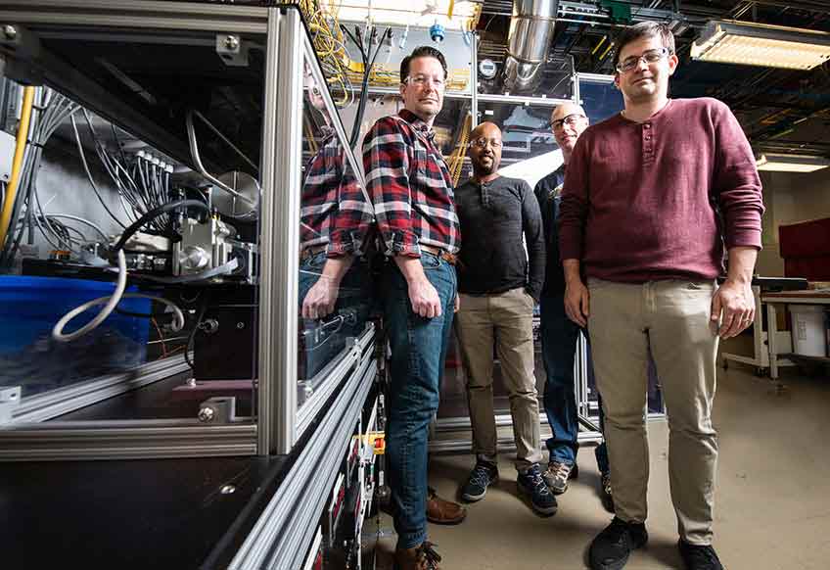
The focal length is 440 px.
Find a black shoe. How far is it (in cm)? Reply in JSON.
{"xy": [536, 491], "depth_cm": 152.7}
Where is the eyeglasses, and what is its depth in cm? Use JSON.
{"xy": [644, 57], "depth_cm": 121.9}
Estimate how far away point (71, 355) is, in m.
0.90
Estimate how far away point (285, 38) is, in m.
0.69
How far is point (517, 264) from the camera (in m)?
1.66
